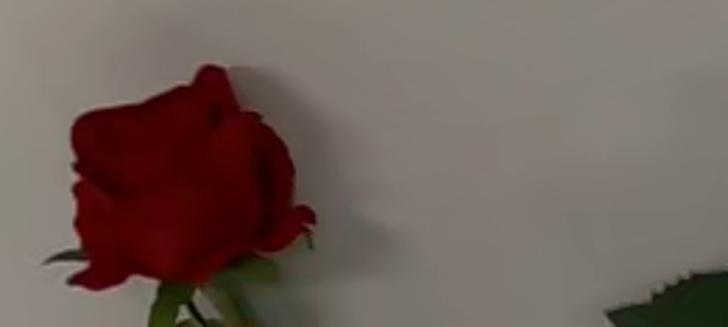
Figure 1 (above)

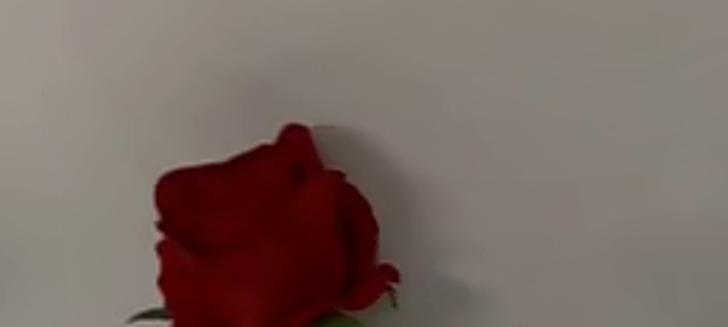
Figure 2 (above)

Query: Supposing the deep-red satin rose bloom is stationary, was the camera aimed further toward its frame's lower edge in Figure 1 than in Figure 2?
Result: Yes
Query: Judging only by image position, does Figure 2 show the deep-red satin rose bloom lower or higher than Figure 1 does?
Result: Lower
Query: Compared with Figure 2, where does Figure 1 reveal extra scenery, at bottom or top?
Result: Bottom
